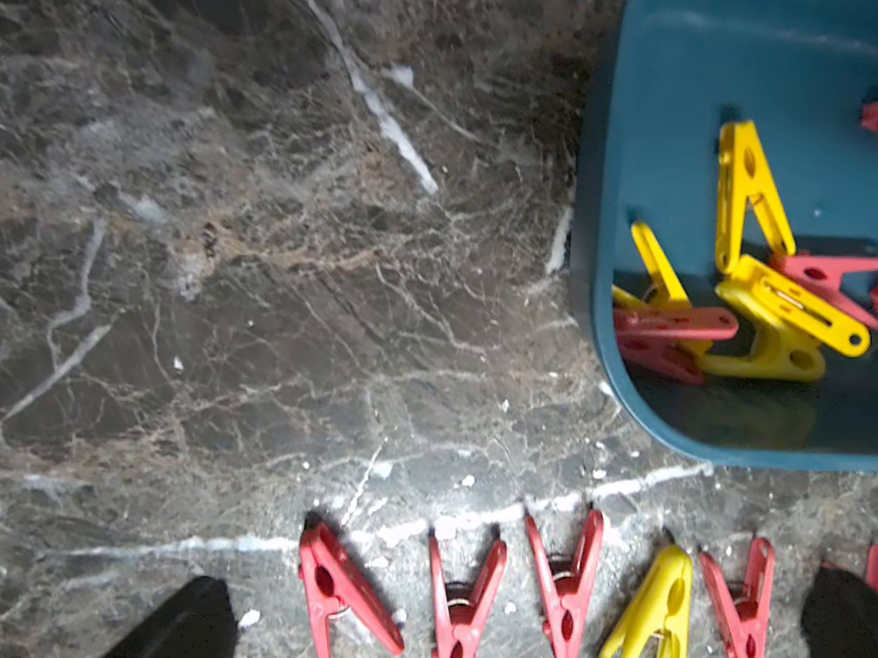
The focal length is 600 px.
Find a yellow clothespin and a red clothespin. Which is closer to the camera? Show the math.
Yellow clothespin: at (660, 610), depth ≈ 24.2 cm
Red clothespin: at (340, 591), depth ≈ 21.8 cm
Comparison: 21.8 < 24.2
Closer to the camera: red clothespin
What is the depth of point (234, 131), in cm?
21.3
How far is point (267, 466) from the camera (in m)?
0.222
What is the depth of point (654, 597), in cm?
24.3
